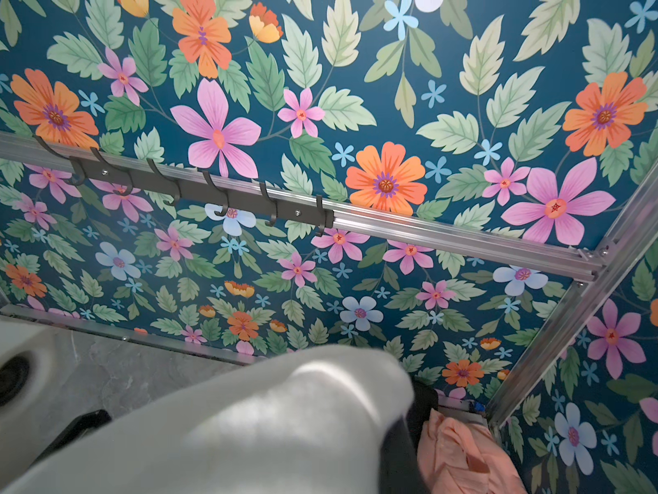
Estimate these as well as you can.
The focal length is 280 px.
> Estimate how far from the lens the spot at pixel 212,94 is. Measure in cm. Roughly is fine. Write numbers in words.
Thirty-nine centimetres.
> Does the camera see the spot at pixel 158,359 at a greater distance than the spot at pixel 553,211?
Yes.
> Would you say the spot at pixel 194,259 sits under 30 centimetres away from the camera?
No.
> Determine whether the spot at pixel 374,202 or the spot at pixel 118,381 is closer to the camera.
The spot at pixel 374,202.
> Depth estimate for the spot at pixel 486,287, please. Measure in cm. Roughly is fine. Write numbers in words.
Forty-five centimetres.
> distance the spot at pixel 118,381 and the spot at pixel 194,259
Measure in cm. Roughly is fine. Write numbers in words.
Twenty-eight centimetres.
